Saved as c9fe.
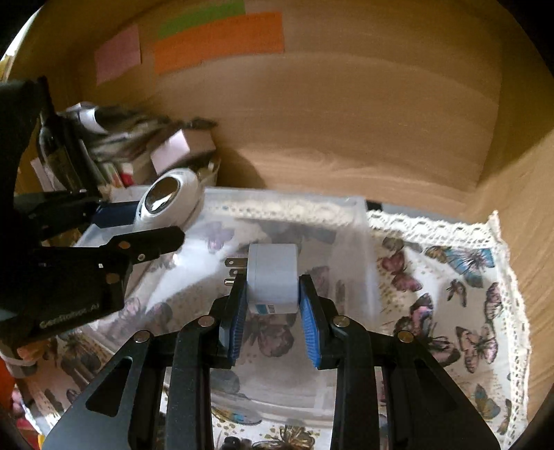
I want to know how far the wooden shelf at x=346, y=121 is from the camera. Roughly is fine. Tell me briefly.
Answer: Around 24 centimetres.
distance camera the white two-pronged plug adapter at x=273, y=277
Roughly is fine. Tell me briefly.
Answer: It's roughly 11 centimetres from the lens.
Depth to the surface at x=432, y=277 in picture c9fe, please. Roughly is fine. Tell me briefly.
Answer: Close to 18 centimetres.
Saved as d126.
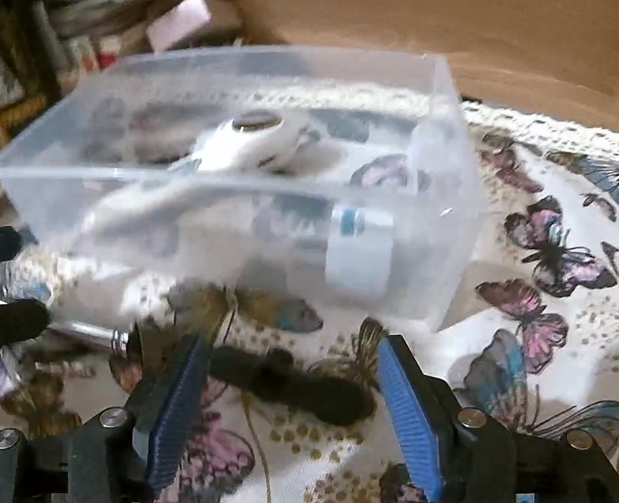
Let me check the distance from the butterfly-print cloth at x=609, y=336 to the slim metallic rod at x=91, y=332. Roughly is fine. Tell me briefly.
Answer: approx 27 centimetres
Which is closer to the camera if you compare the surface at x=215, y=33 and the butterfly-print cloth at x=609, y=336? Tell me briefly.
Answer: The butterfly-print cloth at x=609, y=336 is in front.
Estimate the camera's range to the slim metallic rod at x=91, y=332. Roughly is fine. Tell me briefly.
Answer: Around 17 centimetres.
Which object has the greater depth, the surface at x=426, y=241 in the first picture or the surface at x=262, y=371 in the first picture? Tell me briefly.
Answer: The surface at x=426, y=241 in the first picture sits farther back.
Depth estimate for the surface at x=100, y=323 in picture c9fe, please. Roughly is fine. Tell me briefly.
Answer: It's 16 centimetres away.
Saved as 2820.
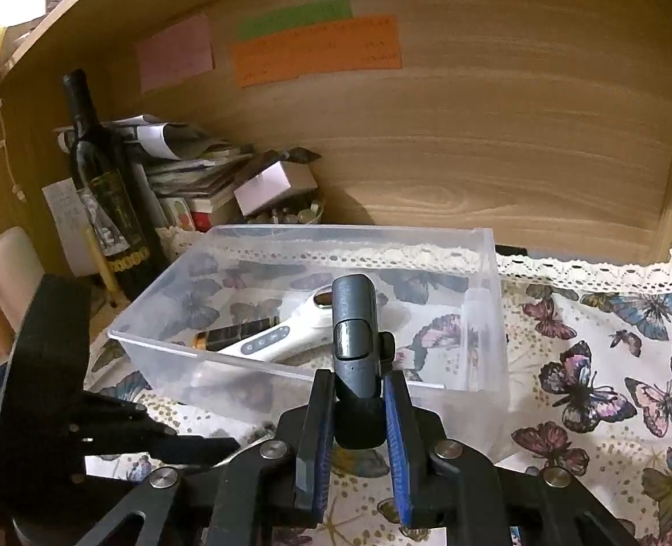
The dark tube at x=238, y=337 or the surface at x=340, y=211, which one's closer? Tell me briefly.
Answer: The dark tube at x=238, y=337 is the nearer one.
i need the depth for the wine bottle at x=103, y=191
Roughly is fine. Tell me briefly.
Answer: Maybe 32 centimetres.
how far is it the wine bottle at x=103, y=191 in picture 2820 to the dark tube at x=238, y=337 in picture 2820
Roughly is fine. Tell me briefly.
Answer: I'd say 22 centimetres.
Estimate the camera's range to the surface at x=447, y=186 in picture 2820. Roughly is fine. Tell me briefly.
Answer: The surface at x=447, y=186 in picture 2820 sits about 39 centimetres away.
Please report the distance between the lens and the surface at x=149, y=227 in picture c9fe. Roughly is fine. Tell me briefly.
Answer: The surface at x=149, y=227 in picture c9fe sits about 13 centimetres away.
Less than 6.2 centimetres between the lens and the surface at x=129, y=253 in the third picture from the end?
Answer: Nope.
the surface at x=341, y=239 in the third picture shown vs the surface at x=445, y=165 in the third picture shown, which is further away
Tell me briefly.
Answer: The surface at x=445, y=165 in the third picture shown, it's more distant.
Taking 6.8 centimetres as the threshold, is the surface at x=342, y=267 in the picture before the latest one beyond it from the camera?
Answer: Yep.
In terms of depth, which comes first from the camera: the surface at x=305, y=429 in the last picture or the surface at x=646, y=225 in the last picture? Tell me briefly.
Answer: The surface at x=305, y=429 in the last picture, I think.
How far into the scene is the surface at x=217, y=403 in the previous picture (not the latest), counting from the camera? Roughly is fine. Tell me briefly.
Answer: Somewhere near 15 centimetres.
